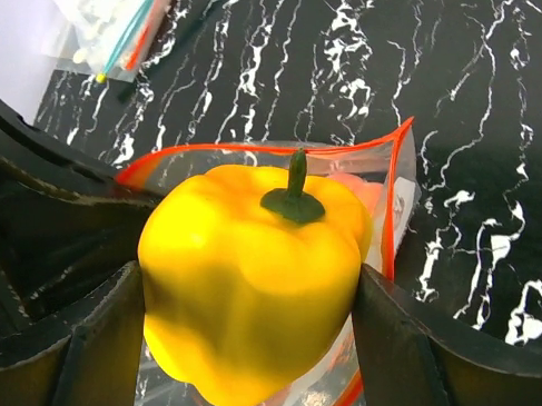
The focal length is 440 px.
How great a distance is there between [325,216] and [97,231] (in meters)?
0.084

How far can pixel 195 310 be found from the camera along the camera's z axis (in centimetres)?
12.9

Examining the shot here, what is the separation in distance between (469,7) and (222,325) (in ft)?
1.319

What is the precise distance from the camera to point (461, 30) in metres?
0.402

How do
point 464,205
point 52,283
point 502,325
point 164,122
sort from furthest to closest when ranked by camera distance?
point 164,122 > point 464,205 > point 502,325 > point 52,283

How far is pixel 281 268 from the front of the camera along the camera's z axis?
121 mm

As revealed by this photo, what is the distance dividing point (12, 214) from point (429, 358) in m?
0.120

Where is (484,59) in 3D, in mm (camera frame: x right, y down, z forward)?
(185, -124, 385)

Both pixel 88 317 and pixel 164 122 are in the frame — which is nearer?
pixel 88 317

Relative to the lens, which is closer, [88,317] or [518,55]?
[88,317]

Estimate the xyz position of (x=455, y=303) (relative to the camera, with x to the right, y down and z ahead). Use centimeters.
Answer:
(14.2, 7.7, 33.7)

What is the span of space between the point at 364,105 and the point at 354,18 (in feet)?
0.341

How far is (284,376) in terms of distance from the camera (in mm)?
131

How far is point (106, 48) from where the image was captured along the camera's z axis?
60.6cm

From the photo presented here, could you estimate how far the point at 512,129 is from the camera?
357 mm

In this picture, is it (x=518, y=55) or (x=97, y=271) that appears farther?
(x=518, y=55)

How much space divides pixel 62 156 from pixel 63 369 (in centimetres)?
9.0

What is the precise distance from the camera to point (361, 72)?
1.435 feet

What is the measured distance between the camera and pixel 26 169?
4.69 inches

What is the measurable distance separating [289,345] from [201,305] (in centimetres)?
2.8

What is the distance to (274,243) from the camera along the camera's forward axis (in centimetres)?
12.3

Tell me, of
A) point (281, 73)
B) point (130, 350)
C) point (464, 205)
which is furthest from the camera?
point (281, 73)

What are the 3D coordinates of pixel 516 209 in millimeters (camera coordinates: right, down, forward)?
(188, 5, 338)
